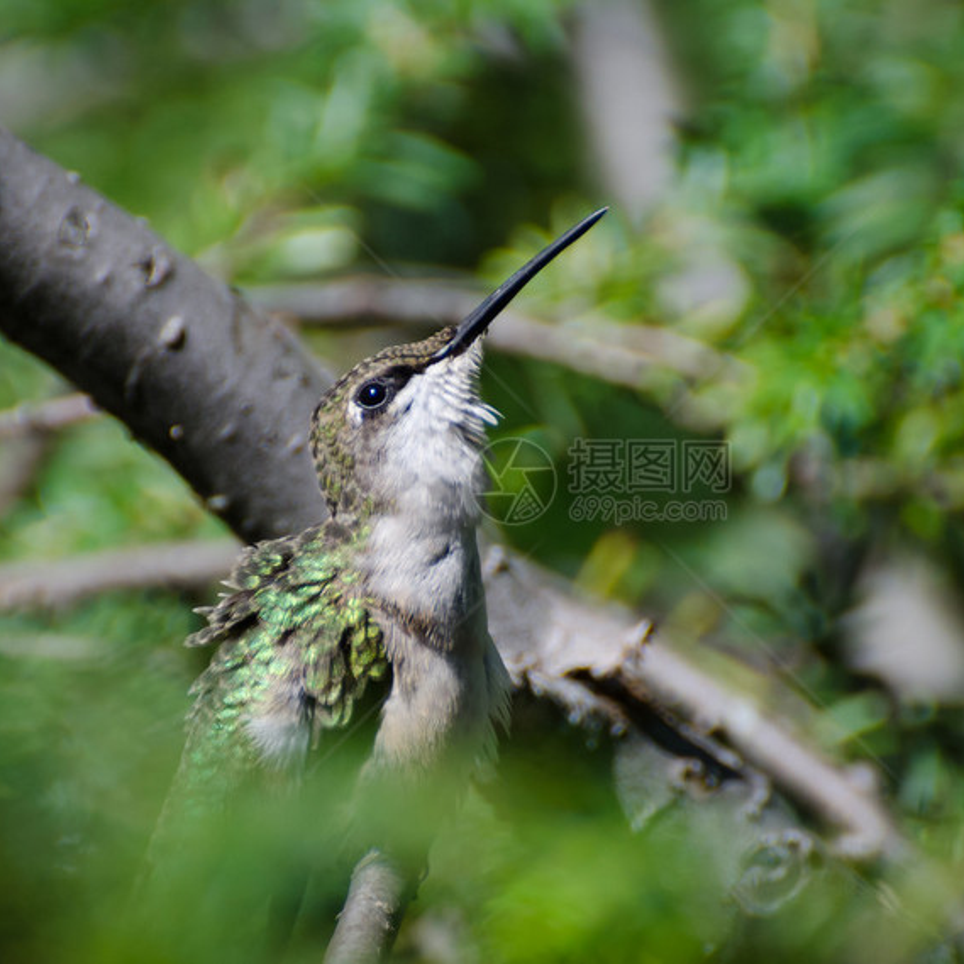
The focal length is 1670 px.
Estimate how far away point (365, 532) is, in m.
0.129
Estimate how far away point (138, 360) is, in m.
0.122
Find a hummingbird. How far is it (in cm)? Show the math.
Pixel: (363, 590)
Edges: (155, 859), (602, 209)
Apparent size = √((602 − 155)² + (859 − 209)²) = 789 px
Physical size ≈ 5.9 cm
Depth = focal length × physical size ÷ apparent size = 1670 × 5.9 ÷ 789 = 12.5 cm
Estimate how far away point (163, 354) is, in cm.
12.2
